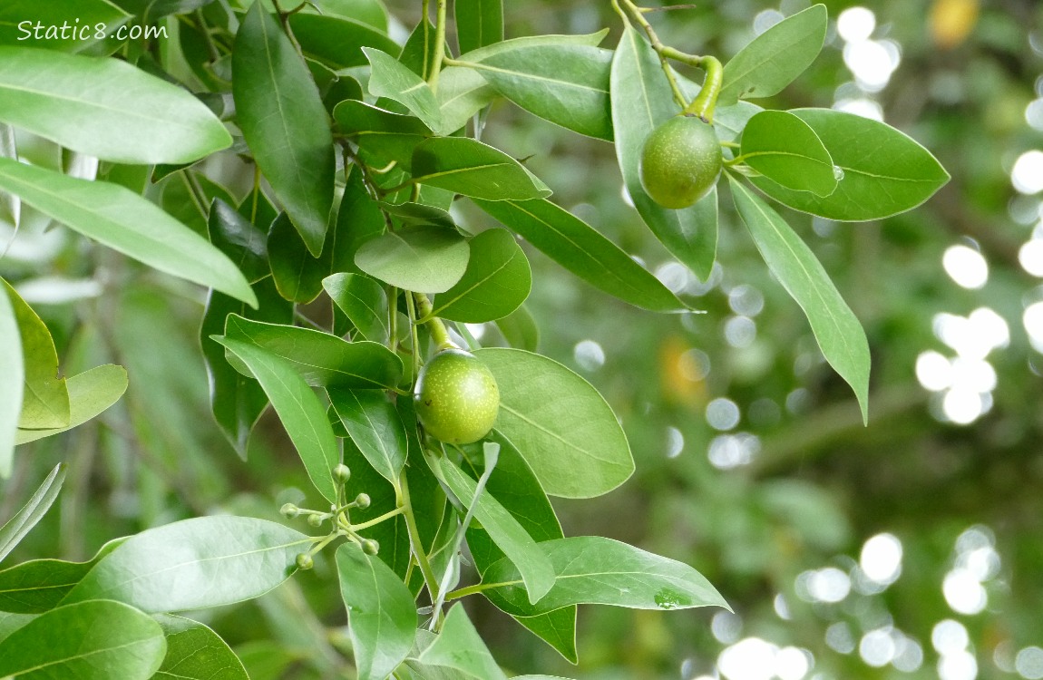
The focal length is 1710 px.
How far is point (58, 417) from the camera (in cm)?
37.3
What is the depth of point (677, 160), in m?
0.395
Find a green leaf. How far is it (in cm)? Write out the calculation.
Position in the image: (630, 137)
Opposite edges: (624, 30), (701, 278)
Apparent size = sqrt((701 - 624)^2 + (278 - 30)^2) = 260 px
True size: about 6.4 cm
Distance = focal length * true size / apparent size = 1710 * 6.4 / 260 = 42.1 cm
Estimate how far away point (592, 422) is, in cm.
40.5
